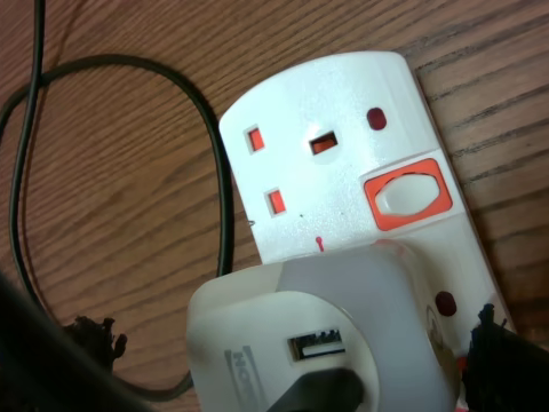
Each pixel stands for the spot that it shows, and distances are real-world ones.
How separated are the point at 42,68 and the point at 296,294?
226mm

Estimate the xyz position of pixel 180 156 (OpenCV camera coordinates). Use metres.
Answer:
(-0.044, -0.023, 0.175)

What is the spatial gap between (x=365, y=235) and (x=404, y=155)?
25 mm

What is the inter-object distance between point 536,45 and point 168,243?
16.3 cm

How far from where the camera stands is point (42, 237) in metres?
0.236

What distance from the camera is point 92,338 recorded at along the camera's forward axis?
0.089 meters

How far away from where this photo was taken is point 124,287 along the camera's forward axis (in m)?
0.201

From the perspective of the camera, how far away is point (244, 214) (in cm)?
15.9

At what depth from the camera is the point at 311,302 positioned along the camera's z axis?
8.0 centimetres

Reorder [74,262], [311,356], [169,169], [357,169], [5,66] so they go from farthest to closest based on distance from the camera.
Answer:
[5,66] > [74,262] > [169,169] > [357,169] > [311,356]

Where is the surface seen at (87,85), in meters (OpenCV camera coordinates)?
(-0.101, -0.066, 0.205)

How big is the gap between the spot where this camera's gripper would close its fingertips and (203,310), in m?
0.024

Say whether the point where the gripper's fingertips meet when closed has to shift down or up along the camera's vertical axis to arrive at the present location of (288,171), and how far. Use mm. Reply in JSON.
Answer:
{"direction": "up", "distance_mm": 45}

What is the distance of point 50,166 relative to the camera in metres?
0.227

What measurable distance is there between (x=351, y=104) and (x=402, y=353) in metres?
0.068

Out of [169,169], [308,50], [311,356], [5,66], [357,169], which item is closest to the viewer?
[311,356]

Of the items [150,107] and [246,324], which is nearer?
[246,324]

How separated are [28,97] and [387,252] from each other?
0.235m

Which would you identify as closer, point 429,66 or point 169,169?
point 429,66

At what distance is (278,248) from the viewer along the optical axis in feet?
0.399

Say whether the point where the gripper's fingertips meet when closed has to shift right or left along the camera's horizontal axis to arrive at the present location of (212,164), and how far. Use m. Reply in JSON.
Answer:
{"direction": "left", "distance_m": 0.032}

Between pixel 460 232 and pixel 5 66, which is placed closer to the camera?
pixel 460 232

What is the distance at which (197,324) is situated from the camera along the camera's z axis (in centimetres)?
9.8

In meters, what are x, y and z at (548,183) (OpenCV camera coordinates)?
(0.080, -0.006, 0.104)

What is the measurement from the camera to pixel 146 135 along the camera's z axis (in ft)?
0.607

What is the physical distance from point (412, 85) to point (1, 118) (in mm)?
260

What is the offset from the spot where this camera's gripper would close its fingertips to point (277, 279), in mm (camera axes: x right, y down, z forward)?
(-4, -17, -7)
